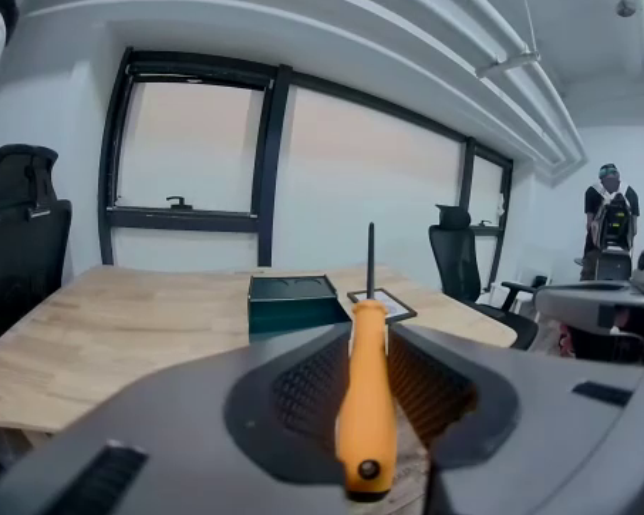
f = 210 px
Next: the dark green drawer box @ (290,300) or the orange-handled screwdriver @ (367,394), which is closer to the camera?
orange-handled screwdriver
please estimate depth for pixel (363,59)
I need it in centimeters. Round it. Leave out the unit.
80
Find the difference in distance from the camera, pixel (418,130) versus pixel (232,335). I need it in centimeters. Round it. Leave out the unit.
82
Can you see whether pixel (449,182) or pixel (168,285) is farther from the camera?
pixel (449,182)
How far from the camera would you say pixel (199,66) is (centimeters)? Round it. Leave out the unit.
80
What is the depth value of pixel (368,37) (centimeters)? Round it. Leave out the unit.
70
